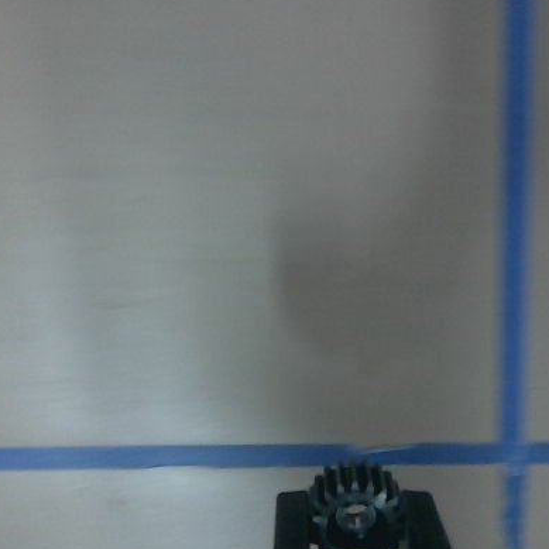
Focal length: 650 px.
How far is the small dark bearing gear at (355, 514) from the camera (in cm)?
14.8
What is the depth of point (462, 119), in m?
0.236
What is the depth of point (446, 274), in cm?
25.0
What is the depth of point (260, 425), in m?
0.265
